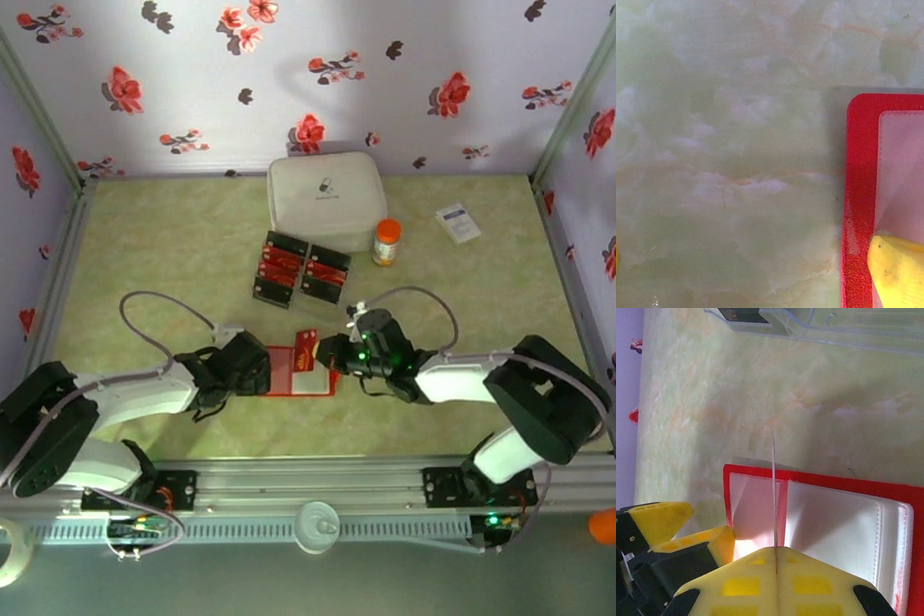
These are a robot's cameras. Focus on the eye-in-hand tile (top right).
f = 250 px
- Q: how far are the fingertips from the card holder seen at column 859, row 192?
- ~4.6 cm
